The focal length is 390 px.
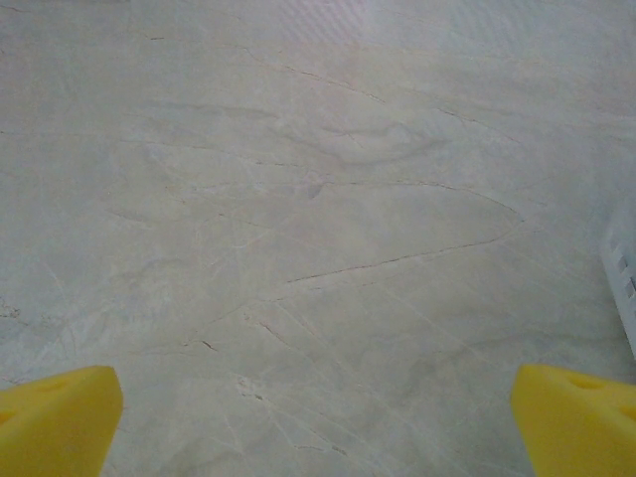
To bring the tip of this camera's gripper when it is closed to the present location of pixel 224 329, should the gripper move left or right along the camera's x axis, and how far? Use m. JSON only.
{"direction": "left", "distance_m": 0.034}

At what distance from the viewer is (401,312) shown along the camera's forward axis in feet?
0.51

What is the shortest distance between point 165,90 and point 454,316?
204 millimetres

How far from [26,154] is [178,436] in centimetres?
16.5

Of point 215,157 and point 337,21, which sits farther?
point 337,21

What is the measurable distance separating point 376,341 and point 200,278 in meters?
0.07

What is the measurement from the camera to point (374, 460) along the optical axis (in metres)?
0.12

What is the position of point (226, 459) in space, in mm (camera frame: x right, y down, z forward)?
(-28, 70, 124)

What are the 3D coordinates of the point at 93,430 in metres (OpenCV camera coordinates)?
(-0.047, 0.041, 0.084)

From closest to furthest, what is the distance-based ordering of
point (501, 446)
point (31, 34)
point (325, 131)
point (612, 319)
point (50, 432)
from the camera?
point (50, 432) < point (501, 446) < point (612, 319) < point (325, 131) < point (31, 34)

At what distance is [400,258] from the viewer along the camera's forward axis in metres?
0.17

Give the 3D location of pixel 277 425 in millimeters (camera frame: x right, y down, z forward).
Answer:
(-12, 62, 130)

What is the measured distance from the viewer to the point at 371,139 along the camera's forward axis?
215 millimetres

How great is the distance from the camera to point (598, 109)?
242mm

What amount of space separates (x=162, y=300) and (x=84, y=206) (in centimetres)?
6.6

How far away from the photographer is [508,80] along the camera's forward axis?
25.6 centimetres

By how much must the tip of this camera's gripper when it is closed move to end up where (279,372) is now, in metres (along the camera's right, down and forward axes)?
(-0.013, 0.013, 0.048)

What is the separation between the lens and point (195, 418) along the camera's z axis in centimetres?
13.0

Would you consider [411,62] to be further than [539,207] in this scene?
Yes

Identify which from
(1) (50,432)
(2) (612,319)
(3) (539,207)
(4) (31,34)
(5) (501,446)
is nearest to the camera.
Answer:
(1) (50,432)

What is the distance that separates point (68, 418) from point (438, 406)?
0.368 ft

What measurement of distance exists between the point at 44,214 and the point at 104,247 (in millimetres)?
37

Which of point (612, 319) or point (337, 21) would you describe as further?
point (337, 21)

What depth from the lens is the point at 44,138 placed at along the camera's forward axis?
0.673ft

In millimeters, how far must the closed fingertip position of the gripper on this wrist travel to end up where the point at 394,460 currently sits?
55

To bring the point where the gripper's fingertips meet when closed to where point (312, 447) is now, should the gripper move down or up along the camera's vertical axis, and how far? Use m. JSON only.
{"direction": "down", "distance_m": 0.033}

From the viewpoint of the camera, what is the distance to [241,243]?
172 millimetres
